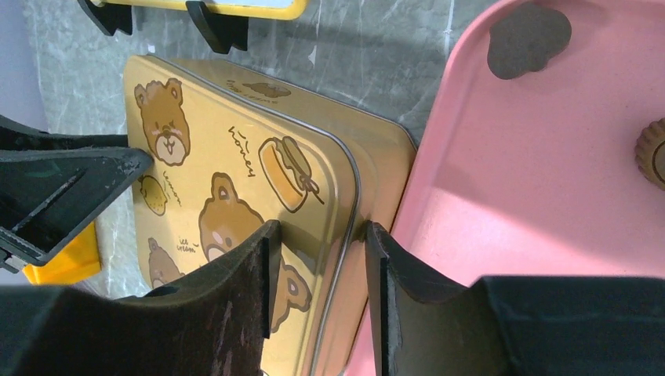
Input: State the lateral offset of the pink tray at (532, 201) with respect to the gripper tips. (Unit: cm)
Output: right by 8.9 cm
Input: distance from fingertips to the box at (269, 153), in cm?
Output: roughly 4.1 cm
